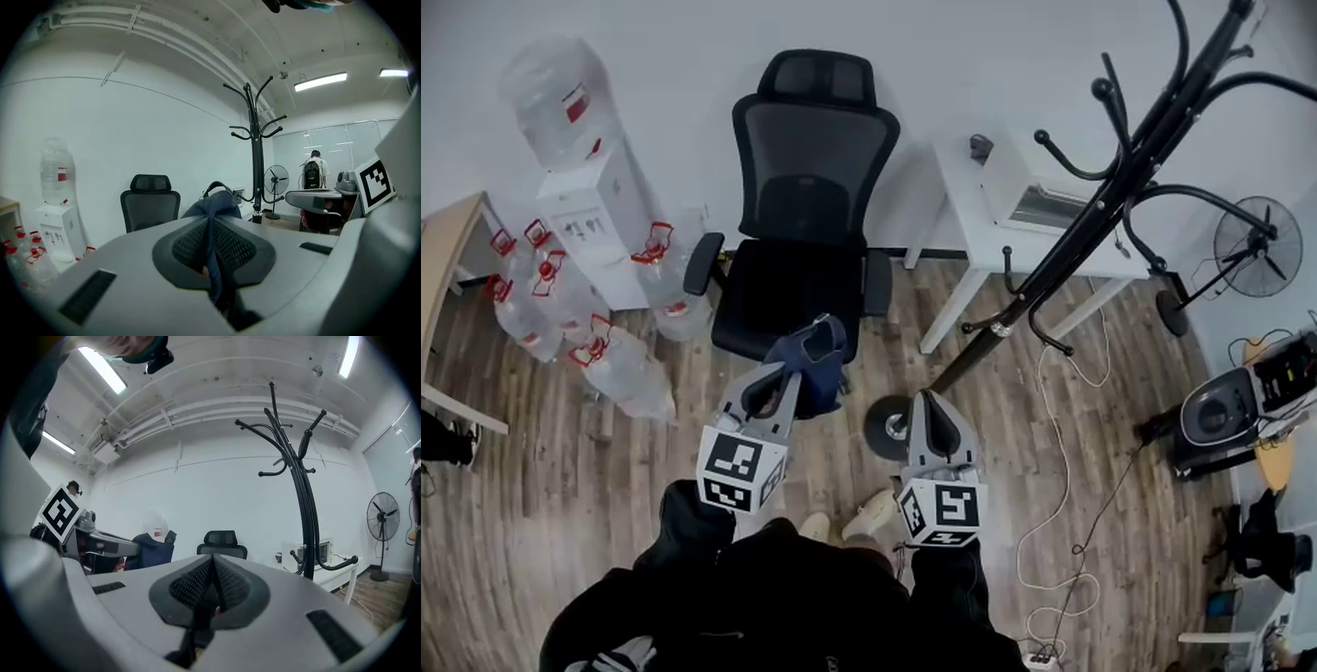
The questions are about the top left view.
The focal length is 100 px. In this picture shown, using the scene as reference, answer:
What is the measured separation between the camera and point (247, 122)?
8.064 feet

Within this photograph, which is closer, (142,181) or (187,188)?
(142,181)

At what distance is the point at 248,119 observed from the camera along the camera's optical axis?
2550mm

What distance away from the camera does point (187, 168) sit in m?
1.264

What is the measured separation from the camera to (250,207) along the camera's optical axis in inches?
46.07

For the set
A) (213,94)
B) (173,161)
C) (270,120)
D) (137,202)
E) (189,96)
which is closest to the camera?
(137,202)

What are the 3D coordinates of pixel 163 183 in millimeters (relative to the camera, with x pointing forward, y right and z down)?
(899, -439, 155)

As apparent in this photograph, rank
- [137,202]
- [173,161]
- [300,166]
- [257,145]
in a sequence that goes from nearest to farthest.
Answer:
1. [257,145]
2. [137,202]
3. [173,161]
4. [300,166]

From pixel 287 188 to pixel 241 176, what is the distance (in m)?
1.698

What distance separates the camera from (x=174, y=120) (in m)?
1.171

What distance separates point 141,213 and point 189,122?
4.049 ft

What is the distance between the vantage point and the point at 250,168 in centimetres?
237.6

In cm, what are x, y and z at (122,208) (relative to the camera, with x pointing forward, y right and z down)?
(67.0, -75.5, 35.9)

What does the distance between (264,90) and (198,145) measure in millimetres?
2441

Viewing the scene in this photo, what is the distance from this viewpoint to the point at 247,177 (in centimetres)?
223.9

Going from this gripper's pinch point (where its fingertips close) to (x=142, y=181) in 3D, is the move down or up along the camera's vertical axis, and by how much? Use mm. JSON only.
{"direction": "down", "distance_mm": 78}

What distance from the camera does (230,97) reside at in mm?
2052

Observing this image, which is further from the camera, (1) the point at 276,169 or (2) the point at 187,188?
(1) the point at 276,169

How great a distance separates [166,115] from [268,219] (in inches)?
131.31

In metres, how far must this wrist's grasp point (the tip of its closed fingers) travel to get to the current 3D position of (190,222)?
0.035

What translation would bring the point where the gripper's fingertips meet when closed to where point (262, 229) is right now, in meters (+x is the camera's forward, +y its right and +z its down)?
(-0.046, 0.032, -0.006)

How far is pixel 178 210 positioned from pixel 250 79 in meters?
3.191

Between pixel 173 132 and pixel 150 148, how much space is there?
35.5 cm

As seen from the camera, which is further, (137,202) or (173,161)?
(173,161)

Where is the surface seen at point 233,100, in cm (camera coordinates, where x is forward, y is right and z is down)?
(212.5, 57.8, -162.6)

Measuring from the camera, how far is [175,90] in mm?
1182

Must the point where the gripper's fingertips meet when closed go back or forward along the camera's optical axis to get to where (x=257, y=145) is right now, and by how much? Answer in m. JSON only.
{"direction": "forward", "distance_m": 0.355}
